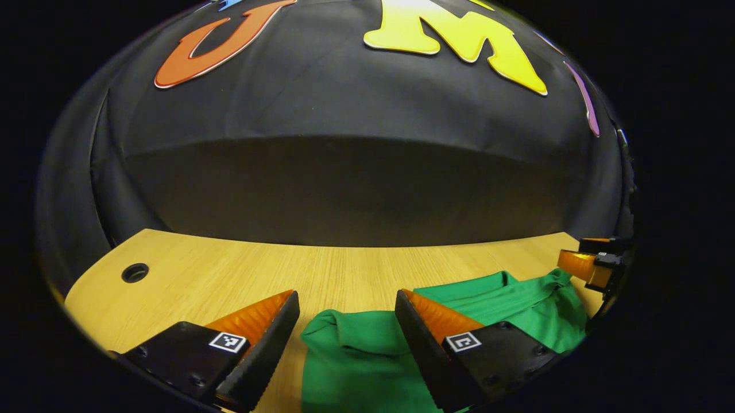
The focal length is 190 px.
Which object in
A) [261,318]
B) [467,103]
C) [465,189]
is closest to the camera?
[261,318]

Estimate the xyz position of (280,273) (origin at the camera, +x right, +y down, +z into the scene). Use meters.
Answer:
(-0.095, 0.081, 0.177)

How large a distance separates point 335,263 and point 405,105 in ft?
0.659

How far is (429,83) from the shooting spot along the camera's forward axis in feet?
0.417

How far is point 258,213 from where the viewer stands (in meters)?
0.188

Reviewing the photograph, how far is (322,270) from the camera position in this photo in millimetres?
190

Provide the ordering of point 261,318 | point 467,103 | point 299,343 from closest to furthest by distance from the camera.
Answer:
1. point 261,318
2. point 299,343
3. point 467,103

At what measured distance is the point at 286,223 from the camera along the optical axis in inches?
7.72

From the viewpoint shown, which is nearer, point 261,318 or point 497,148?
point 261,318

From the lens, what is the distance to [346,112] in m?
0.143

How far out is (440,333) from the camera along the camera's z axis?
2.82 inches

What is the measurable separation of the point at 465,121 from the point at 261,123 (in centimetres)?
20.2

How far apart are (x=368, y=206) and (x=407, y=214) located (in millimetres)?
43

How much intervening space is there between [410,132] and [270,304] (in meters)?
0.196

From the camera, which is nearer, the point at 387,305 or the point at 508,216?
the point at 387,305

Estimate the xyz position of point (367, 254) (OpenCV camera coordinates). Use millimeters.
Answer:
(1, 63, 220)

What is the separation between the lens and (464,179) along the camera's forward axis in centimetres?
17.2

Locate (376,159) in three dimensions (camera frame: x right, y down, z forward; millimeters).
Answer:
(9, -52, 163)

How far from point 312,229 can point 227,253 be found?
0.441 ft

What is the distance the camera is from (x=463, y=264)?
0.653 ft

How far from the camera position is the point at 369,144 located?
15.7cm

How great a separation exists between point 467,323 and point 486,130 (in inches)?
7.66

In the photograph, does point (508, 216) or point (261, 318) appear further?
point (508, 216)
